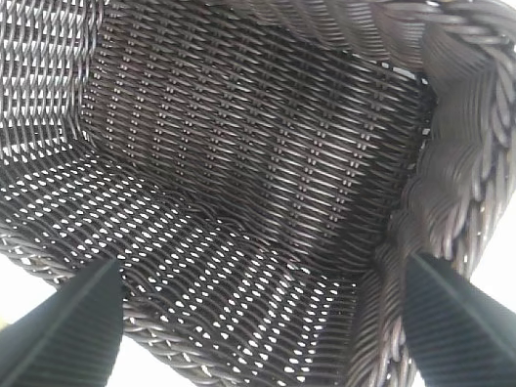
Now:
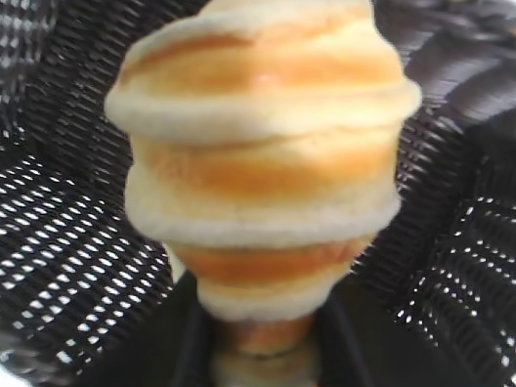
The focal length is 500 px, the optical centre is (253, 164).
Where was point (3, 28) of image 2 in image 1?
[58, 55]
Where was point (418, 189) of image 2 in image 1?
[385, 133]
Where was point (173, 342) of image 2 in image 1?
on the gripper
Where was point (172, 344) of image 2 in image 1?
on the gripper
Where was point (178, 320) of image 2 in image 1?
on the gripper
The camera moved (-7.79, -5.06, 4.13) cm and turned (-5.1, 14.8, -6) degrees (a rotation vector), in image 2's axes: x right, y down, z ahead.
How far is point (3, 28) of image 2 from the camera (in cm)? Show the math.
Match in image 1: (58, 55)
Lens distortion: small
Corrected for the turn = (58, 55) rotated by (5.1, -14.8, 6) degrees = (-102, -45)
Shift in x = -102 - 3 = -105 px
Pixels from centre = -102 - 253 = -355 px
Depth = (focal length × move right - pixels from centre × move ahead) / shift = (500 × (-7.79) - (-355) × 4.13) / (-105) = (-3895 - (-1466.15)) / (-105) = -2428.85 / (-105) = 23.1 cm
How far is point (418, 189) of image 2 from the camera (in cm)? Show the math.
Match in image 1: (385, 133)
Lens distortion: small
Corrected for the turn = (385, 133) rotated by (5.1, -14.8, 6) degrees = (258, 97)
Shift in x = 258 - 418 = -160 px
Pixels from centre = 258 - 253 = 5 px
Depth = (focal length × move right - pixels from centre × move ahead) / shift = (500 × (-7.79) - 5 × 4.13) / (-160) = (-3895 - 20.65) / (-160) = -3915.65 / (-160) = 24.5 cm
